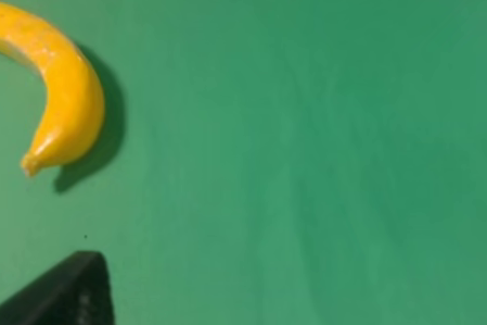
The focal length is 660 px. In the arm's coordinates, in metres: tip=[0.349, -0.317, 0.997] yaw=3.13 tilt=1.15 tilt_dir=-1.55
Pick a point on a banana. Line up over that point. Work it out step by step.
Banana: pixel (71, 125)
Where the gripper would land: below the image
Error right in the image ≈ -0.178 m
Error up in the image ≈ 0.222 m
Image right, in the arm's axes = (cos(yaw), sin(yaw)) = (cos(3.13), sin(3.13)) = (-1.000, 0.012)
Image up, in the arm's axes = (-sin(yaw), cos(yaw)) = (-0.012, -1.000)
Move = error right · image right + error up · image up = -0.178 · (-1.000, 0.012) + 0.222 · (-0.012, -1.000) = (0.175, -0.224) m
New position = tip + move = (0.349, -0.317) + (0.175, -0.224) = (0.524, -0.541) m
Distance to move = √(0.175² + (-0.224)²) = 0.284 m
Lined up already (within 0.02 m)? 0.284 ≥ 0.02, so no
